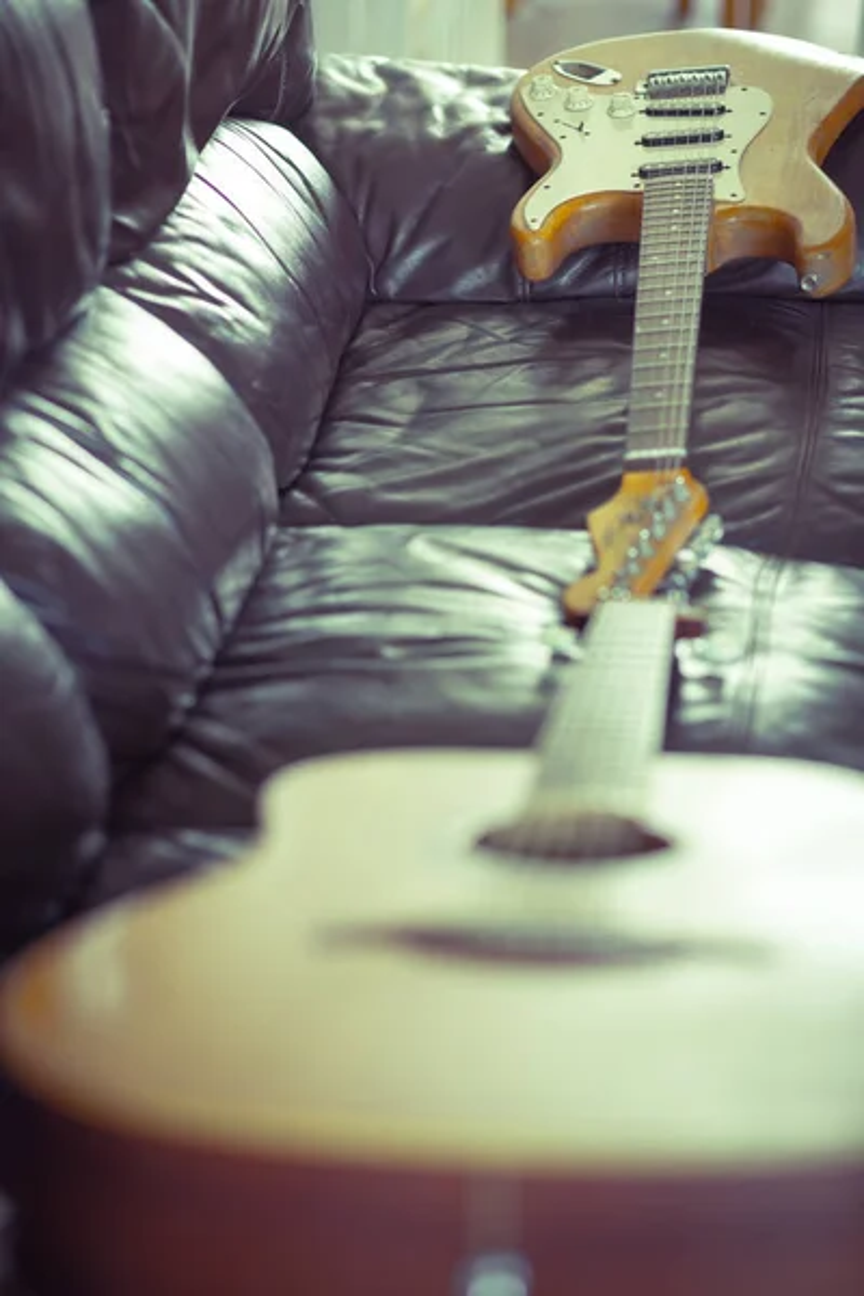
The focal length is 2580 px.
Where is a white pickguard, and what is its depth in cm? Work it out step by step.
Location: (621, 135)
Opposite edges: (560, 145), (763, 128)
Apparent size = sqrt((763 - 560)**2 + (145 - 128)**2) = 204 px
Real size ~ 20.6 cm
Depth = focal length * real size / apparent size = 2580 * 20.6 / 204 = 260.5 cm
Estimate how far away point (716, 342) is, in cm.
247.7
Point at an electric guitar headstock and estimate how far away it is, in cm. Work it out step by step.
Location: (646, 545)
Opposite edges: (582, 623), (698, 482)
Apparent size = sqrt((698 - 582)**2 + (623 - 482)**2) = 183 px
Real size ~ 14.5 cm
Depth = focal length * real size / apparent size = 2580 * 14.5 / 183 = 204.4 cm
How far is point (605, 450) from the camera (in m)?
2.300
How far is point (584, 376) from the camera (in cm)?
242.8
